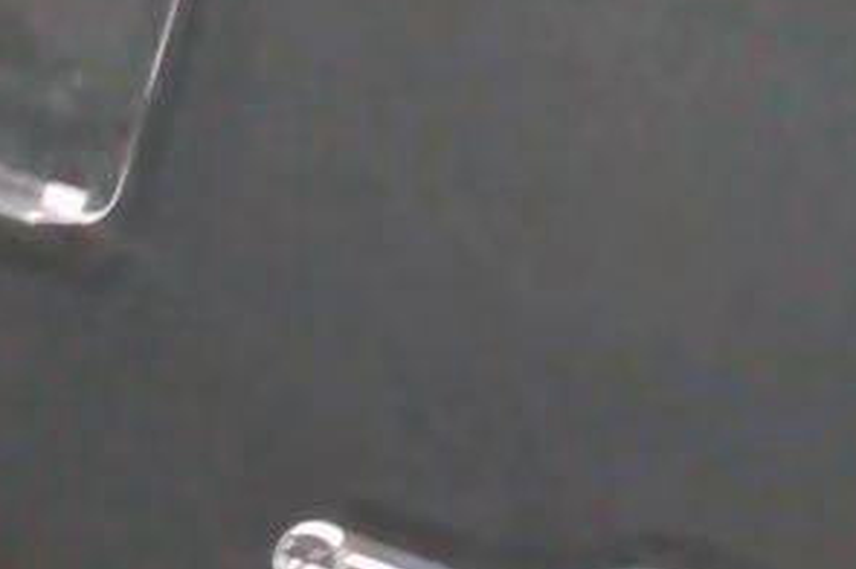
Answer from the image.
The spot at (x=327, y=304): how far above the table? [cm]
0.0 centimeters
